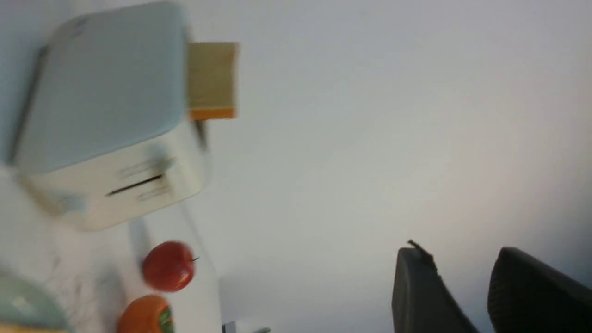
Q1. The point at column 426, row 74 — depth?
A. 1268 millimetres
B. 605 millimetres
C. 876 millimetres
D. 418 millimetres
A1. C. 876 millimetres

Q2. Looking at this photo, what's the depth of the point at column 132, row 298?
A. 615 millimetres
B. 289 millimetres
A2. A. 615 millimetres

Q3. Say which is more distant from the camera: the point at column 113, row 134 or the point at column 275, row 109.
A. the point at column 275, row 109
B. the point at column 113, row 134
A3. A. the point at column 275, row 109

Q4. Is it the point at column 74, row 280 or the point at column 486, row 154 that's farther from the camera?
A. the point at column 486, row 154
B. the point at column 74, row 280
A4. A. the point at column 486, row 154

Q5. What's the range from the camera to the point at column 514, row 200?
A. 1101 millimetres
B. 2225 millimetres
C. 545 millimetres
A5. A. 1101 millimetres

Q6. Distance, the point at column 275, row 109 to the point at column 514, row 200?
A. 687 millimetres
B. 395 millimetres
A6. A. 687 millimetres

